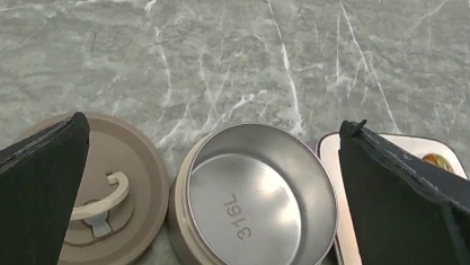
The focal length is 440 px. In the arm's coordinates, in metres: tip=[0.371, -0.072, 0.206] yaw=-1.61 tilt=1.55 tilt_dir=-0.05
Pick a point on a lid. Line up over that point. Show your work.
Lid: at (122, 202)
Where the gripper would land: (129, 262)
Gap right in the picture ≈ -0.010 m
Gap up in the picture ≈ 0.038 m
Picture right, in the arm's axes = (cos(yaw), sin(yaw)) = (cos(-1.61), sin(-1.61)) = (-0.039, -0.999)
Picture up, in the arm's axes = (-sin(yaw), cos(yaw)) = (0.999, -0.039)
Move = gap right × picture right + gap up × picture up = -0.010 × (-0.039, -0.999) + 0.038 × (0.999, -0.039) = (0.038, 0.009) m
New position = tip + move = (0.371, -0.072) + (0.038, 0.009) = (0.409, -0.063) m
Distance to move = √(0.038² + 0.009²) = 0.039 m
Lined up to begin with (within 0.02 m)? 0.039 ≥ 0.02, so no
